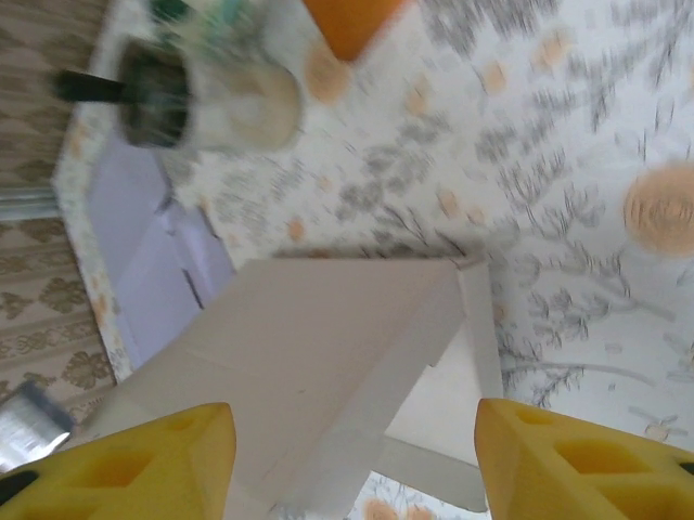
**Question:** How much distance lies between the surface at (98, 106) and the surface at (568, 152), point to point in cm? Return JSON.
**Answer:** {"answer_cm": 58.3}

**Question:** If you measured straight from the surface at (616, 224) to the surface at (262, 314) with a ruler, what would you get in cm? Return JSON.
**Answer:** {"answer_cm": 19.0}

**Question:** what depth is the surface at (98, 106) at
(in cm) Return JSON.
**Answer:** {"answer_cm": 55.4}

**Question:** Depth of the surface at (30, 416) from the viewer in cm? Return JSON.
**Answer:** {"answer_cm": 24.1}

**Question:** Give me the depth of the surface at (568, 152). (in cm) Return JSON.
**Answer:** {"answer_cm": 19.9}

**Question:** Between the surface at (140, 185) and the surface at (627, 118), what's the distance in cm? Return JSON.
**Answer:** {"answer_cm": 49.5}

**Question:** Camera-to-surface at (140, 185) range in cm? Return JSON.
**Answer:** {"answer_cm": 50.6}

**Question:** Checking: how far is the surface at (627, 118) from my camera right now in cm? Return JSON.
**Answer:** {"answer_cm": 18.2}

